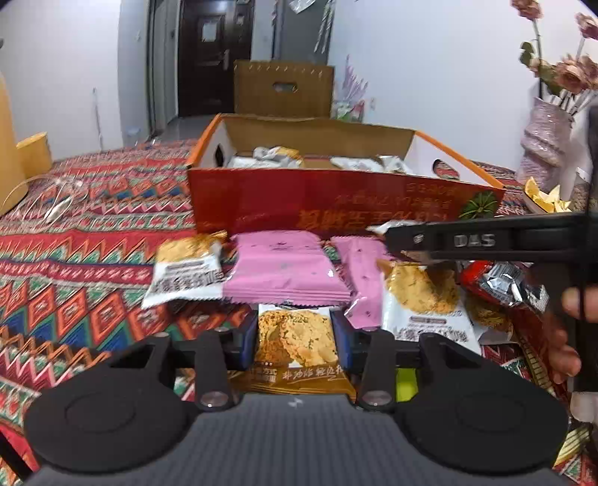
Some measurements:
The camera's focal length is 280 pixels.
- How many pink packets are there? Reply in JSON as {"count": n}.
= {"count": 2}
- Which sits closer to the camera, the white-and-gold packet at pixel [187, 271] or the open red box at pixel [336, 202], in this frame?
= white-and-gold packet
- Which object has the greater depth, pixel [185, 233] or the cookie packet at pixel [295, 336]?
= pixel [185, 233]
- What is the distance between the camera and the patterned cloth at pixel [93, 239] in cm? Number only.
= 22.2
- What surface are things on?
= A table with a patterned cloth
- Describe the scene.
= A black gripper is at a snack packet in the foreground, with more packets lying around it on a colourful patterned tablecloth. Behind them is an open red box with more packets inside, and a brown cardboard box stands further back. White walls, a dark door and a vase of pink flowers are in the background.
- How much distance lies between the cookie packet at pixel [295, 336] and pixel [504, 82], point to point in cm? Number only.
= 106.2
